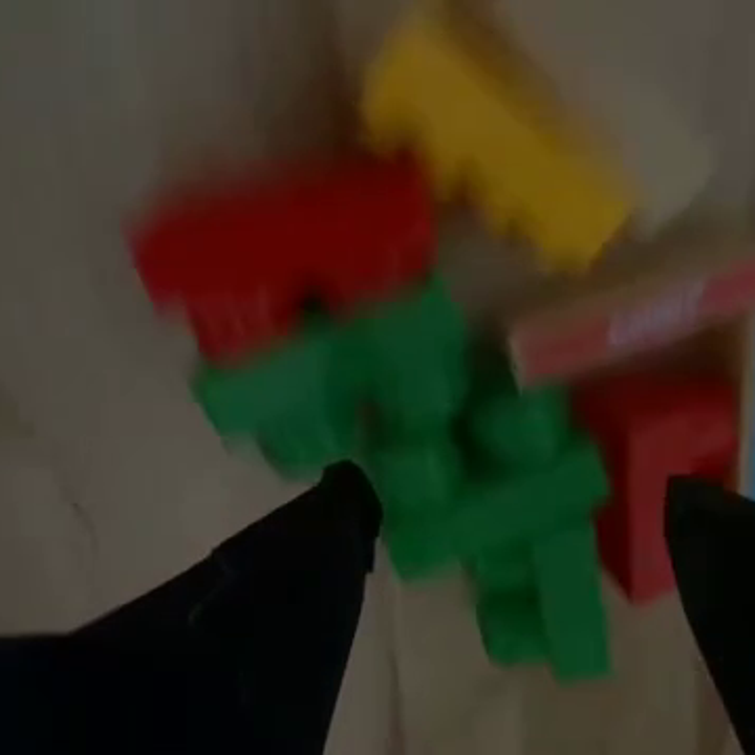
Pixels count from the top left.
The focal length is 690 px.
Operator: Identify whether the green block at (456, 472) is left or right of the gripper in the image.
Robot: Left.
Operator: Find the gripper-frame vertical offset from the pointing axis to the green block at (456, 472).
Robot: Down by 3.2 cm.
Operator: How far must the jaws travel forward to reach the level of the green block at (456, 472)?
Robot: 6.9 cm.
